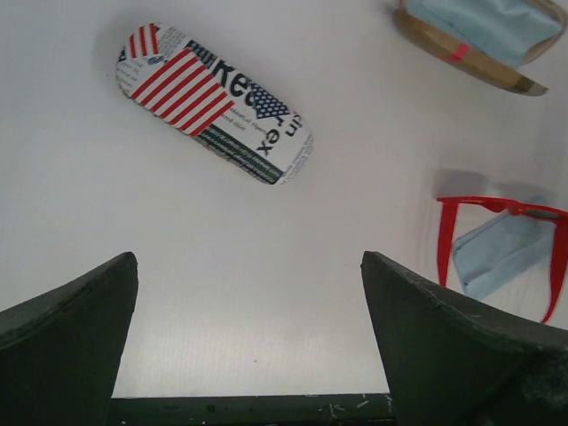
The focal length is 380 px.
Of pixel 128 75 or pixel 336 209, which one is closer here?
pixel 128 75

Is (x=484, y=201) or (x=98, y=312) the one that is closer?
(x=98, y=312)

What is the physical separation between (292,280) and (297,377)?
0.089 metres

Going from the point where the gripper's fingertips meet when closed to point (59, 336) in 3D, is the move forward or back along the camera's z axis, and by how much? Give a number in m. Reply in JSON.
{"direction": "back", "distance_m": 0.064}

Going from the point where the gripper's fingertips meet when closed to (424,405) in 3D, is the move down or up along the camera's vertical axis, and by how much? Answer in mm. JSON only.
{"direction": "down", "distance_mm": 30}

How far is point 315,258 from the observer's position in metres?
0.346

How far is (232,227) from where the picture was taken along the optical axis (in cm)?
31.9

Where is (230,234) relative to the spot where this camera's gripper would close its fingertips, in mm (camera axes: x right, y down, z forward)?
(-32, 0, 170)

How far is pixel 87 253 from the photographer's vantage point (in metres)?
0.281

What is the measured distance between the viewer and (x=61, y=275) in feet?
0.903

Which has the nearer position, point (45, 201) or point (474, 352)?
point (474, 352)

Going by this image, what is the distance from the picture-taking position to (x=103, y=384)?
0.110 meters

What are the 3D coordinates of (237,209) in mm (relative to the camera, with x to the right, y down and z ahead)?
(-40, -3, 320)

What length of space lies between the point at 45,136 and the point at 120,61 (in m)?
0.078

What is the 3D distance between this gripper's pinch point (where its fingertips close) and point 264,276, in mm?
185

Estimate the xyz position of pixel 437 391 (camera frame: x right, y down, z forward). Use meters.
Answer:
(0.036, 0.042, 0.092)

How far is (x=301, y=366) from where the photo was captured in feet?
1.134

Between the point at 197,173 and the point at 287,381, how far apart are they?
200mm

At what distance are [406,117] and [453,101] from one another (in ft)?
0.184

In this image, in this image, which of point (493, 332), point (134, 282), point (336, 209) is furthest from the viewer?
point (336, 209)

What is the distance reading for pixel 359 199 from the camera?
358 mm

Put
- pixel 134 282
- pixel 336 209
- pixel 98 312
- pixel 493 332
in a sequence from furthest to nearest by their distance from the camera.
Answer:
1. pixel 336 209
2. pixel 134 282
3. pixel 98 312
4. pixel 493 332

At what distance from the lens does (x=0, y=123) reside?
0.258 meters

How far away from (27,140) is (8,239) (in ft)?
0.240

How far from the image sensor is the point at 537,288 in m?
0.436

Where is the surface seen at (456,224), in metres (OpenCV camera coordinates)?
(0.172, 0.011, 0.396)

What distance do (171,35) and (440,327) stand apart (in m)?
0.258
